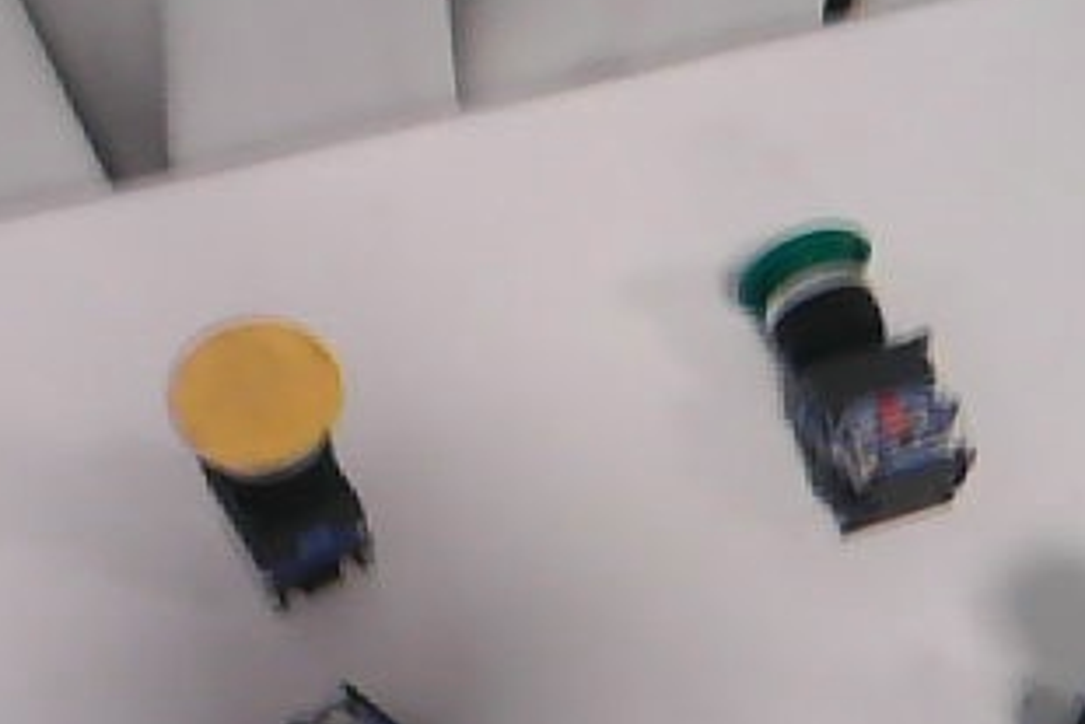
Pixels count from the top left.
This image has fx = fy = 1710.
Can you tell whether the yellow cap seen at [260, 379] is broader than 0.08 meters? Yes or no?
No
